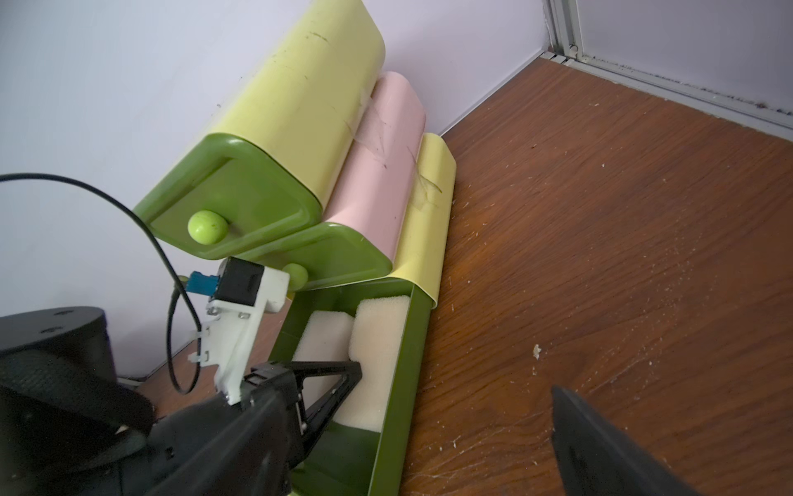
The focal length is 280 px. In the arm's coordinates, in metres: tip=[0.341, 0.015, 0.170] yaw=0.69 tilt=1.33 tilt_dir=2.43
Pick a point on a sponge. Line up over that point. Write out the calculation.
Sponge: pixel (381, 315)
Spot straight below the gripper: (536, 482)
Error right in the image ≈ -0.110 m
Error up in the image ≈ 0.136 m
Image right, in the arm's axes = (cos(yaw), sin(yaw)) = (cos(0.69), sin(0.69)) = (0.771, 0.637)
Image up, in the arm's axes = (-sin(yaw), cos(yaw)) = (-0.637, 0.771)
Move = error right × image right + error up × image up = -0.110 × (0.771, 0.637) + 0.136 × (-0.637, 0.771) = (-0.171, 0.035) m
New position = tip + move = (0.341, 0.015) + (-0.171, 0.035) = (0.170, 0.050) m
Distance to move = √((-0.171)² + 0.035²) = 0.175 m
Lined up already (within 0.02 m)? 0.175 ≥ 0.02, so no
